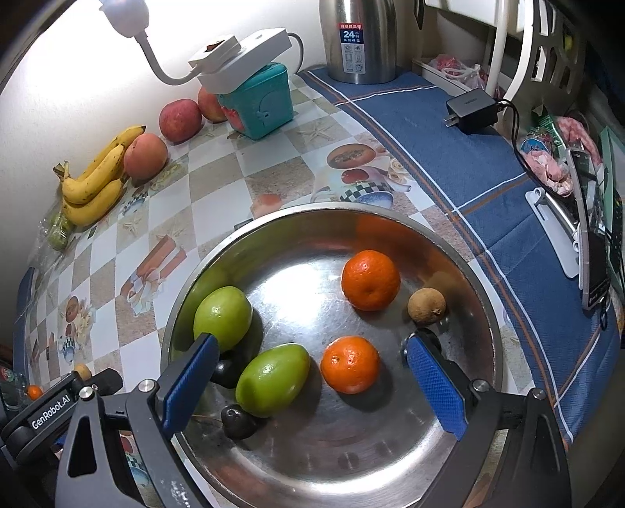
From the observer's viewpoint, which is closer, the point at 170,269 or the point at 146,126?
the point at 170,269

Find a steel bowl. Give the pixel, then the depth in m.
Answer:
(391, 461), 0.121 m

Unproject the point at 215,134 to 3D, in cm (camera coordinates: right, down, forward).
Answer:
(-14.3, -20.1, 29.7)

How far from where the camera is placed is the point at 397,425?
13.3 centimetres

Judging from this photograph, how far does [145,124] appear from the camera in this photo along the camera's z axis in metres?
0.30

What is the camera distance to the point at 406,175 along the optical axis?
0.696ft

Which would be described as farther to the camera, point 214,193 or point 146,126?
point 146,126

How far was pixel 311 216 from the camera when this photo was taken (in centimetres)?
17.5

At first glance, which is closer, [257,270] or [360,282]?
[360,282]

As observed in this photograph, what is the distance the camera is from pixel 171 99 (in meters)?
0.29

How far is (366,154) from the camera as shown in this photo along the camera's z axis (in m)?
0.23

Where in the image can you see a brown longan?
[427,305]

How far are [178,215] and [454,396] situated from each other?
0.28m

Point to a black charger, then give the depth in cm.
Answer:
(470,109), 20.1 cm

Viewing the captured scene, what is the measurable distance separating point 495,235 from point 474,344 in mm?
113

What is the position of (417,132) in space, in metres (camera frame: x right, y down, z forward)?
(0.131, -0.167, 0.239)

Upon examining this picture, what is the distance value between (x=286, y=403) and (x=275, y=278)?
0.10 meters

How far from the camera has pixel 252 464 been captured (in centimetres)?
12.9

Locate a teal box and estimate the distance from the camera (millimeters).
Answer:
(260, 102), 223 millimeters

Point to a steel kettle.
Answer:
(357, 39)

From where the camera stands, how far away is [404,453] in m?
0.12

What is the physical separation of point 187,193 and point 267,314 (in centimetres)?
18.1
